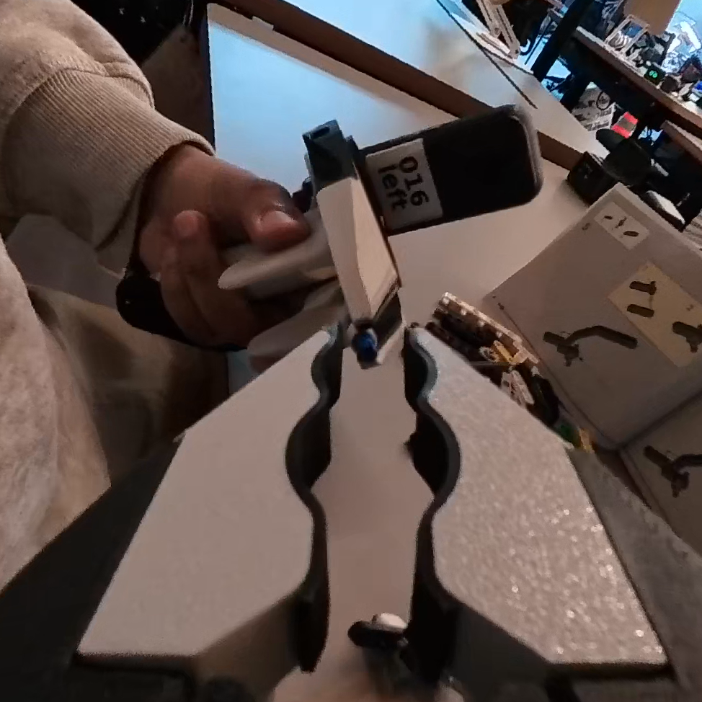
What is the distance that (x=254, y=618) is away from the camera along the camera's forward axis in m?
0.066

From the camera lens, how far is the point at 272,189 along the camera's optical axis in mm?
245

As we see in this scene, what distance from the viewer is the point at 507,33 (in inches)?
53.38

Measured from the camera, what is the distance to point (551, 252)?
46.4 centimetres

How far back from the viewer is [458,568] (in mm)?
72

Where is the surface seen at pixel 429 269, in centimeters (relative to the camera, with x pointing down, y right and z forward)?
(-6.3, 6.7, 47.3)

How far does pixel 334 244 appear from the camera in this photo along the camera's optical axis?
17.6cm

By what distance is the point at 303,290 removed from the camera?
24.8cm

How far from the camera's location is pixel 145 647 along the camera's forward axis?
0.064 meters

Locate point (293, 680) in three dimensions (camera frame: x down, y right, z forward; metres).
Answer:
(0.116, -0.019, 0.198)

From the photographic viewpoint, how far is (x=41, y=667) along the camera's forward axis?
62mm
